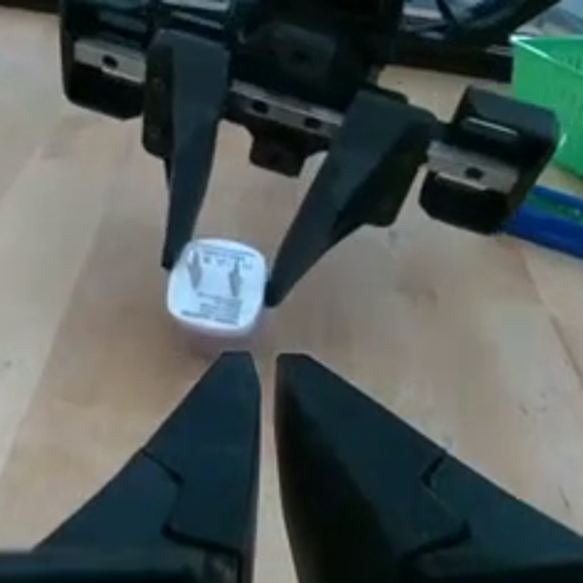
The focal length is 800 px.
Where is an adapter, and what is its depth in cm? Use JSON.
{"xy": [216, 280], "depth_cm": 24.9}
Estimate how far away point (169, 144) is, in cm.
30.2
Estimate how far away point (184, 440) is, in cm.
7.7
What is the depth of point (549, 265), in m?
0.357
